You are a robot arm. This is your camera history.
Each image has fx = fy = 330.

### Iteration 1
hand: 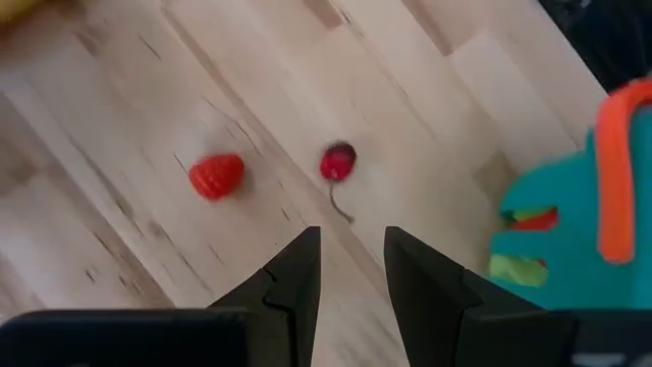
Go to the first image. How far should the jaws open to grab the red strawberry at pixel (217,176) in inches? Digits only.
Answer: 1.1

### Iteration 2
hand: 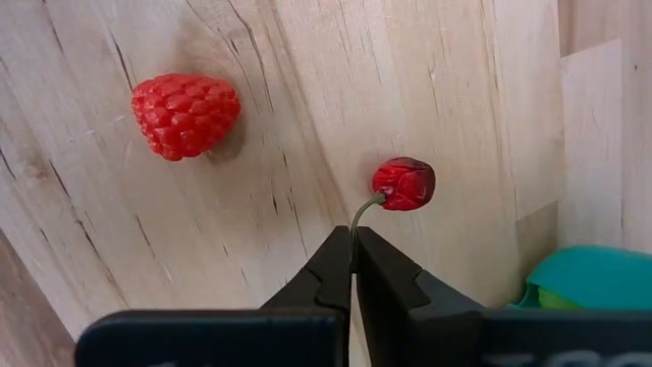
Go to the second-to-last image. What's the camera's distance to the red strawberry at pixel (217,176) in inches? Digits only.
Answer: 6.4
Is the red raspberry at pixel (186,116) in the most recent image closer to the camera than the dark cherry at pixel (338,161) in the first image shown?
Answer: Yep.
